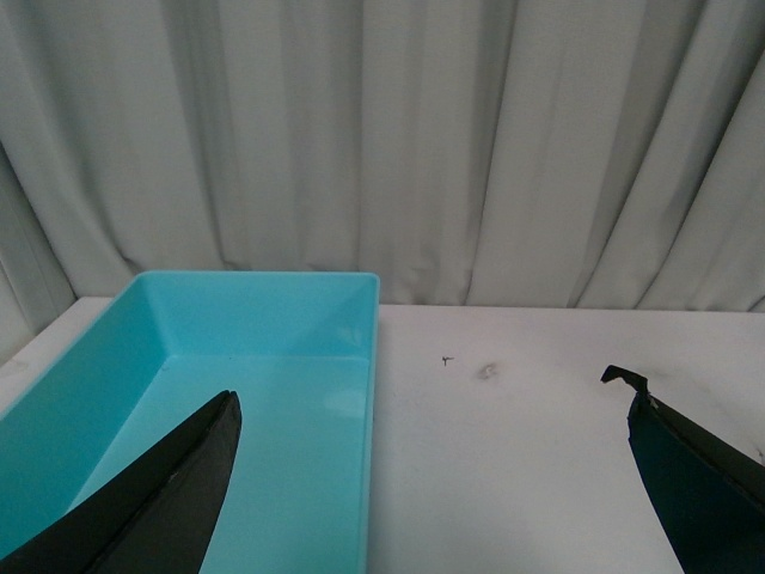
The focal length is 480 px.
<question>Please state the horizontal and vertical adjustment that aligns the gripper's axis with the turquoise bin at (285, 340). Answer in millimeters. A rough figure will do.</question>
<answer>left: 111 mm and down: 226 mm</answer>
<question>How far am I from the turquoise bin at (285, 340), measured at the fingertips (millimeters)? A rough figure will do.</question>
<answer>about 421 mm</answer>
